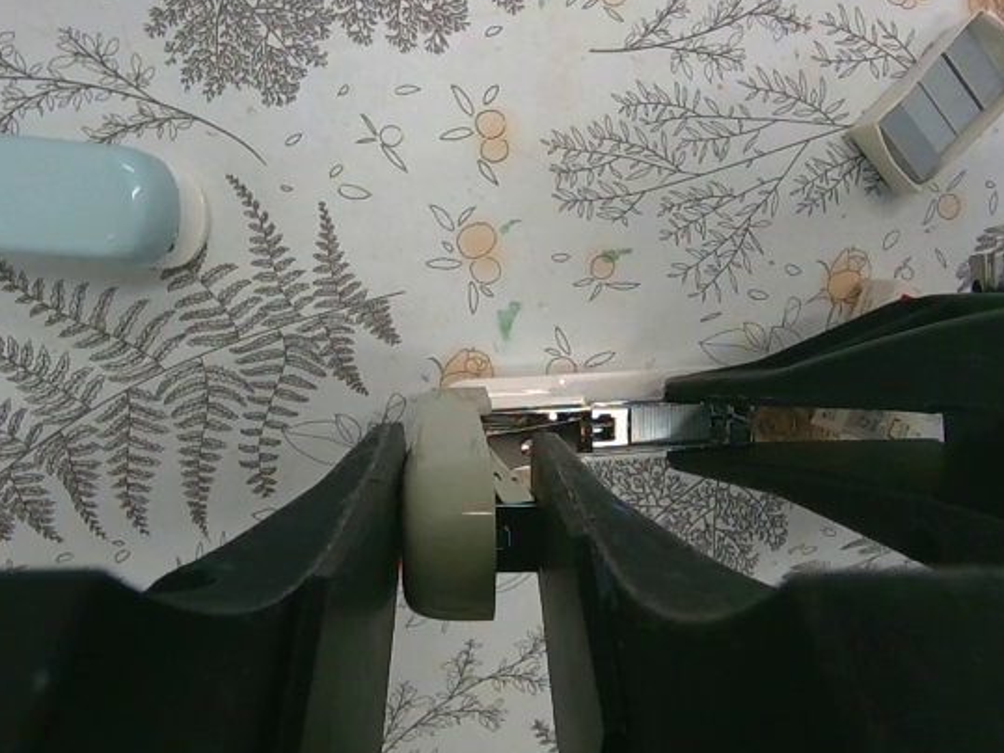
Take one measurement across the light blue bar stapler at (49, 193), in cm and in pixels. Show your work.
Physical span: about 2.6 cm
Edge pixels: (44, 254), (55, 141)
Span in the image = sqrt((55 - 44)^2 + (254 - 141)^2) = 114 px
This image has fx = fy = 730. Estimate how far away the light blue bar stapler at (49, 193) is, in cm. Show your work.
Distance from the camera = focal length * physical span / span in the image = 730 * 2.6 / 114 = 16.6 cm
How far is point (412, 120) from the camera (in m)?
0.226
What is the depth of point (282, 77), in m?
0.218
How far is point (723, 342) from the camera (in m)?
0.252
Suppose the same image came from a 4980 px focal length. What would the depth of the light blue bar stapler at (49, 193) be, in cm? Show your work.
Distance from the camera = focal length * physical span / span in the image = 4980 * 2.6 / 114 = 113.6 cm
